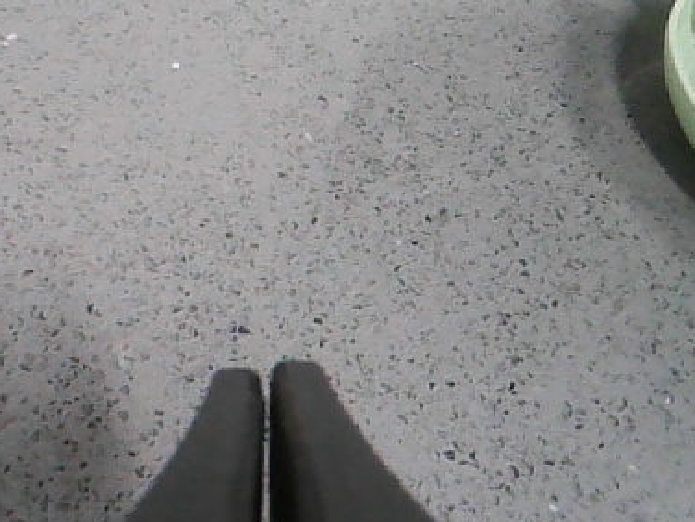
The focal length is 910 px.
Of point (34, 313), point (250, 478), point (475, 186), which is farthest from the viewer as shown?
point (475, 186)

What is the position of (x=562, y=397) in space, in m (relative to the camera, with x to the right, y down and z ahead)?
(0.062, 0.039, 0.280)

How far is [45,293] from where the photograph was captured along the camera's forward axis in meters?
0.248

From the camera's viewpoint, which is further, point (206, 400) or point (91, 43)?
point (91, 43)

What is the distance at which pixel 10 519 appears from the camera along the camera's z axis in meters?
0.211

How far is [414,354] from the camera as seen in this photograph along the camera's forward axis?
27.3 cm

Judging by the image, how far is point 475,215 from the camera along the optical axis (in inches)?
12.44

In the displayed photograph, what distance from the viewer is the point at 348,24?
14.25 inches

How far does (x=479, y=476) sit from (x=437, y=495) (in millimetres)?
14

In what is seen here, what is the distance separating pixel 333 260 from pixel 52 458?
10.4cm

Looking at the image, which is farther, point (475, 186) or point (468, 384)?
point (475, 186)

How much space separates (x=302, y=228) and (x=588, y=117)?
0.141 m

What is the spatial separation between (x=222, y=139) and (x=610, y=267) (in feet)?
0.449

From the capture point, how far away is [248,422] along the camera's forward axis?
104 mm

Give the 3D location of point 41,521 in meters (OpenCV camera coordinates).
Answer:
(-0.071, 0.060, 0.212)

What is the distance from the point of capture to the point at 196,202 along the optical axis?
284 mm

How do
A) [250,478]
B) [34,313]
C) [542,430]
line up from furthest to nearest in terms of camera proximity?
[542,430]
[34,313]
[250,478]

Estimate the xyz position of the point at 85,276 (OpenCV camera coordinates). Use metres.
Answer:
(-0.074, 0.005, 0.255)

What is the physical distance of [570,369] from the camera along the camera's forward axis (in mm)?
287

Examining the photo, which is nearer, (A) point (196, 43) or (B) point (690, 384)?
(B) point (690, 384)

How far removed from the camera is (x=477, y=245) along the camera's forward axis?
30.8 cm

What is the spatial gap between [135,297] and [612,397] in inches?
5.67
